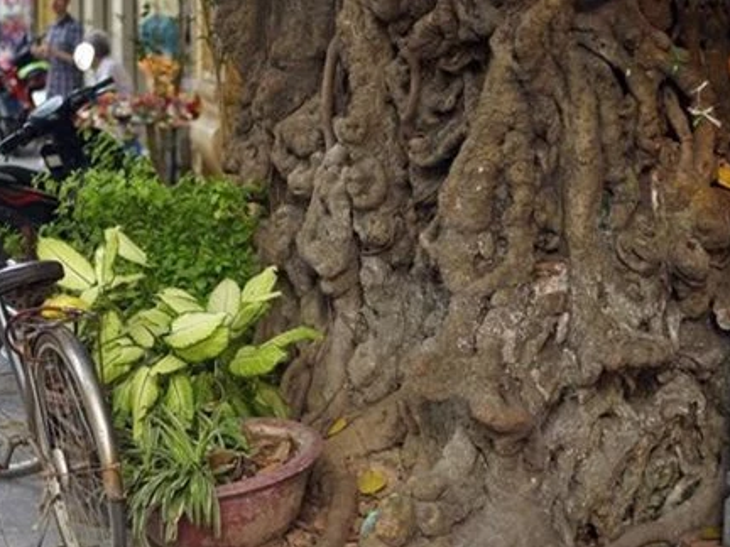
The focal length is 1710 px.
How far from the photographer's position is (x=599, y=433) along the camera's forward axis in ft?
20.2

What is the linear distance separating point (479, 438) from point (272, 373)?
144 centimetres

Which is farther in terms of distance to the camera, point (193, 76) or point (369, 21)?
point (193, 76)

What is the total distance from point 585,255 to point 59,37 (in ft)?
38.0

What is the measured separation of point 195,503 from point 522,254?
4.85ft

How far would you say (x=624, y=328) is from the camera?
614 cm

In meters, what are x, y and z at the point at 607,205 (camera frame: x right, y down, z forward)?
(0.88, -0.25, 6.27)

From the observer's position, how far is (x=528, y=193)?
244 inches

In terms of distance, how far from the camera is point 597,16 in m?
6.24

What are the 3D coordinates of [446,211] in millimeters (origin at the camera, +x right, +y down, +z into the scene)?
(301, -227, 6304)

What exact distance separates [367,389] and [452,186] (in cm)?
97

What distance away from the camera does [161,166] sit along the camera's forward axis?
13452 millimetres

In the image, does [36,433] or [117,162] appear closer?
[36,433]

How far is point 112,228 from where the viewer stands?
7373 mm

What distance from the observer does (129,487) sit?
6.18 metres

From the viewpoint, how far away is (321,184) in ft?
23.1

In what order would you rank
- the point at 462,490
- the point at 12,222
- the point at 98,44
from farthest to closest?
the point at 98,44, the point at 12,222, the point at 462,490

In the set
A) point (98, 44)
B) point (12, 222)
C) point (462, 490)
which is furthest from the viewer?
point (98, 44)

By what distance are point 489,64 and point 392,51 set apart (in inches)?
24.1

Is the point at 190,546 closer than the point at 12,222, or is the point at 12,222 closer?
the point at 190,546

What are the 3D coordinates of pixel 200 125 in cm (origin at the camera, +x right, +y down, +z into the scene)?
(-134, -120, 1390)

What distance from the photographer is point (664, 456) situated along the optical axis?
617 cm

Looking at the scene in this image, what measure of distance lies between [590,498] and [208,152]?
7.62 metres
